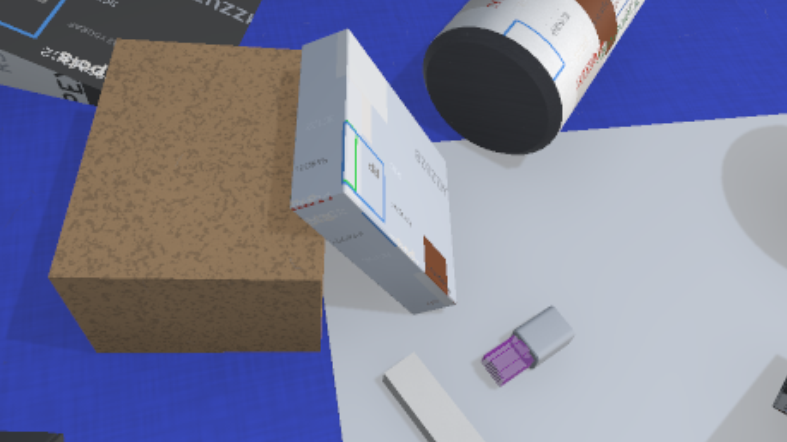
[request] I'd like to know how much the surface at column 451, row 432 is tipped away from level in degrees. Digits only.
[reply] 0
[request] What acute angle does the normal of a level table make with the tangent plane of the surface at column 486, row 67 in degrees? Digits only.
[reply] 0
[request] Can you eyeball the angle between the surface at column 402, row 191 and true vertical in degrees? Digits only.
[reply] 31
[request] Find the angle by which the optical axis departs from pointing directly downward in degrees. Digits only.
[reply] 32
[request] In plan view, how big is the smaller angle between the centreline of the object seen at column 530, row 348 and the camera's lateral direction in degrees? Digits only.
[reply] 34
